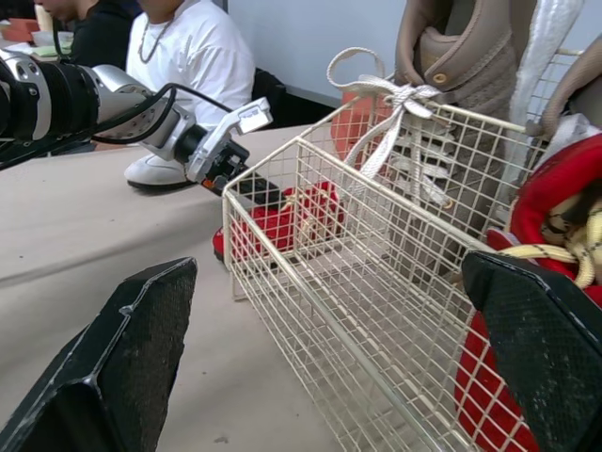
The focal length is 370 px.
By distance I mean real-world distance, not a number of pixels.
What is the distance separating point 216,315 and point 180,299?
0.781ft

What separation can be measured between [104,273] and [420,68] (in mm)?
331

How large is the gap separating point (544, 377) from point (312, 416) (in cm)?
20.3

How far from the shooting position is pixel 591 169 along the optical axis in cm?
12.6

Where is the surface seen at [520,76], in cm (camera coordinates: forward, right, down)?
(23.7, 14.6, -10.1)

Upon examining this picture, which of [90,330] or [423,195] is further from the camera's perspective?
[423,195]

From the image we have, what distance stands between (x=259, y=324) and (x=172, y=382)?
23.2cm

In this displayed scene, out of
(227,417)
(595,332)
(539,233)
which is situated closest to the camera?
(595,332)

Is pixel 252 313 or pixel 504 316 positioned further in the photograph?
pixel 252 313

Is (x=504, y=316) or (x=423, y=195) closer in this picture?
(x=504, y=316)

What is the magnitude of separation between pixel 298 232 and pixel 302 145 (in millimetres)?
96

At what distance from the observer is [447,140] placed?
0.838ft

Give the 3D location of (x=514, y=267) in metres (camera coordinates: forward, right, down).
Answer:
(0.079, 0.047, 0.008)

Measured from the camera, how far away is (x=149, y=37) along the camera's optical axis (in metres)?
0.94

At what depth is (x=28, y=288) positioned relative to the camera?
0.33 metres

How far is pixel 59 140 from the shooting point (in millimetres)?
304

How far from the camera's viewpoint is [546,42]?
233mm

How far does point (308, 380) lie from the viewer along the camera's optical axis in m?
0.27

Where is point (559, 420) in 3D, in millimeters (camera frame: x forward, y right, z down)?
(66, 47, 35)

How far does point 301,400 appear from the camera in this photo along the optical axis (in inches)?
9.95

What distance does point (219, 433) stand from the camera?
9.06 inches

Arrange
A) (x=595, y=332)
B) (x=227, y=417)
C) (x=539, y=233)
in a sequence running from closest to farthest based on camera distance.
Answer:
(x=595, y=332) → (x=539, y=233) → (x=227, y=417)

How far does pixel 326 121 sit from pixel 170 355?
9.64 inches
